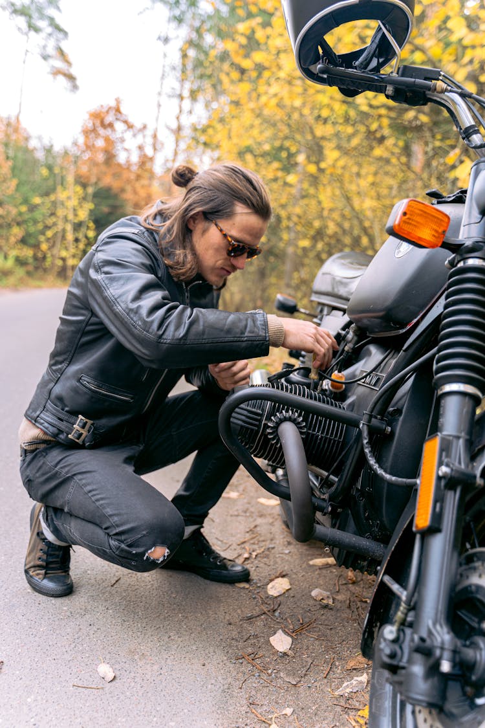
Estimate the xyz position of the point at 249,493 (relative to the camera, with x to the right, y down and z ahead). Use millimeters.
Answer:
(46, 796, 3693)

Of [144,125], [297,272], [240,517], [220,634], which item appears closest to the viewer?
[220,634]

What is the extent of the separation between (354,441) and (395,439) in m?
0.22

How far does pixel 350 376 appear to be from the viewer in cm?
215

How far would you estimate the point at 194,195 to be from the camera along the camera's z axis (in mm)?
2281

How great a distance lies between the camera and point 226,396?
8.76ft

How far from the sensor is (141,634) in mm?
2080

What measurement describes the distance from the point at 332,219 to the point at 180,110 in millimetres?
13225

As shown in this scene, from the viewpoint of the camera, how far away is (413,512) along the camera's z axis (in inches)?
56.2

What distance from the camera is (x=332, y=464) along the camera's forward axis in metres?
1.97

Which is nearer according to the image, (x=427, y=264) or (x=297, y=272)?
(x=427, y=264)

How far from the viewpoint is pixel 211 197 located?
88.7 inches

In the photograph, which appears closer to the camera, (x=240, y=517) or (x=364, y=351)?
(x=364, y=351)

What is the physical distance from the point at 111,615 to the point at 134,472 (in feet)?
1.76

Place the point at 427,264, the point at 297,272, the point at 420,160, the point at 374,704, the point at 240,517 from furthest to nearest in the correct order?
the point at 297,272 > the point at 420,160 > the point at 240,517 > the point at 427,264 > the point at 374,704

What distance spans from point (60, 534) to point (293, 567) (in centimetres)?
107

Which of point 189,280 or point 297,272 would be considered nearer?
point 189,280

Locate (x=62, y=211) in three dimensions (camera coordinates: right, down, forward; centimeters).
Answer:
(-713, -601, 2373)

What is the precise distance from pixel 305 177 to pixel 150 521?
263 inches

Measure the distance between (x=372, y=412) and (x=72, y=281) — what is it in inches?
50.5

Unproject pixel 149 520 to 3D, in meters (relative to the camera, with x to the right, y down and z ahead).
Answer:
(-0.32, 0.53, 2.03)

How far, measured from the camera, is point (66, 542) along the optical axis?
2.26m

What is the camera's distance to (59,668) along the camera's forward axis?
183 cm
